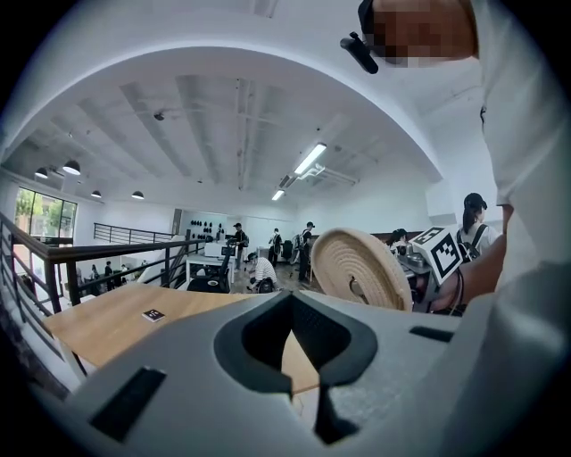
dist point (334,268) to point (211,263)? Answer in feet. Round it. 7 feet
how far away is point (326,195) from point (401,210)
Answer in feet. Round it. 9 feet
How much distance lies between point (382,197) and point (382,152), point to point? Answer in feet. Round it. 3 feet
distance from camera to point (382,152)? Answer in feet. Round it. 8 feet
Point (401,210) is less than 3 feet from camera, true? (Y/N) N
